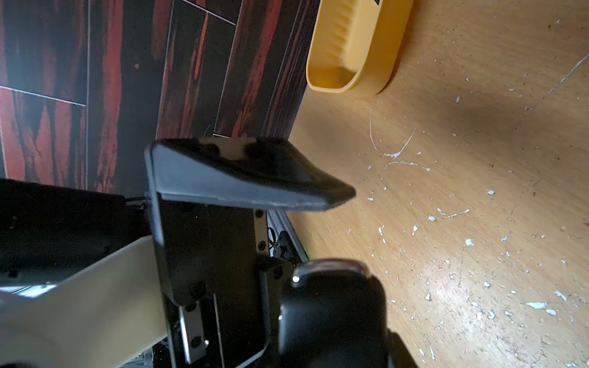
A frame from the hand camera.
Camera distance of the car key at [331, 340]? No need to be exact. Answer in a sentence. Looking through the camera, the car key at [331, 340] is about 7 centimeters away.
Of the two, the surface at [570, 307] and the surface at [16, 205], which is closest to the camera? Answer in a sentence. Of the surface at [570, 307] and the surface at [16, 205], nearest the camera position is the surface at [16, 205].
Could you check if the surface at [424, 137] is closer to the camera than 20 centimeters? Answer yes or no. No.
